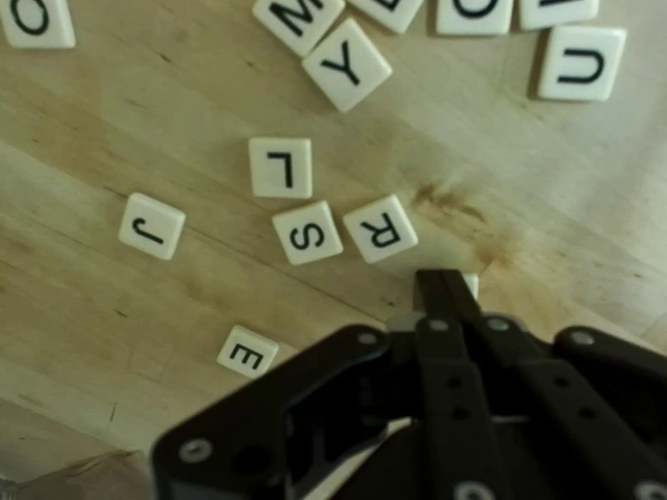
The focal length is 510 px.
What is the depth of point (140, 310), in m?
0.192
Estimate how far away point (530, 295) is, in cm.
17.4
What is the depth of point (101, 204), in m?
0.172
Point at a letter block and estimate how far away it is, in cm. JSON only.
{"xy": [378, 224], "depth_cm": 16.2}
